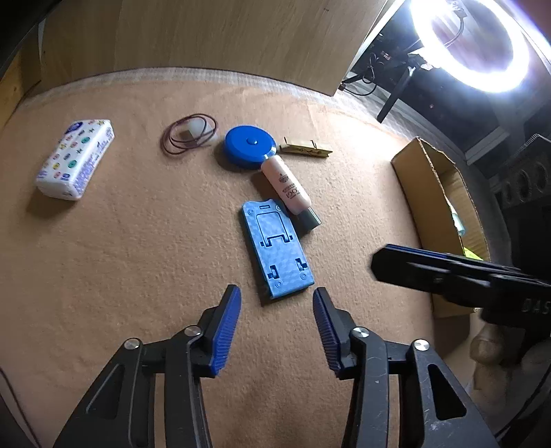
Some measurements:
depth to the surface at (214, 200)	6.4 in
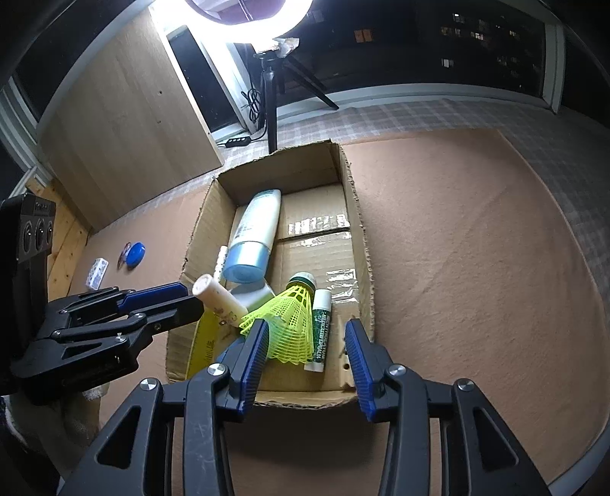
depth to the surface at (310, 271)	9.5 in
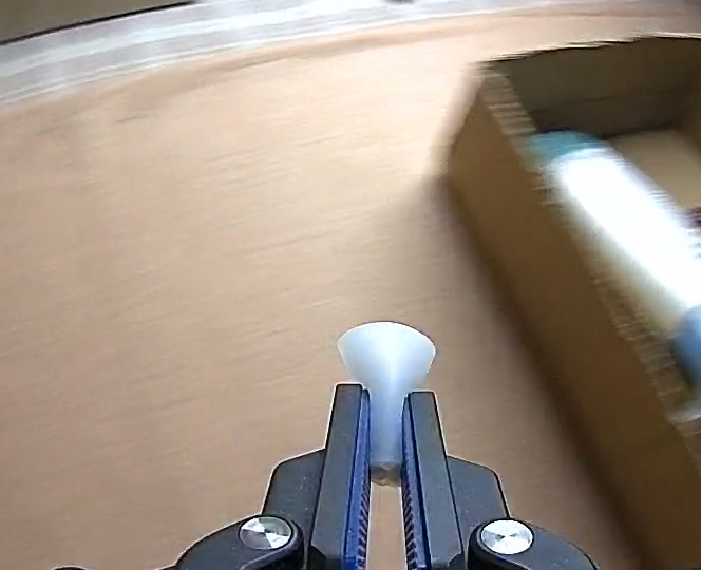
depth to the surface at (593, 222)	10.0 in
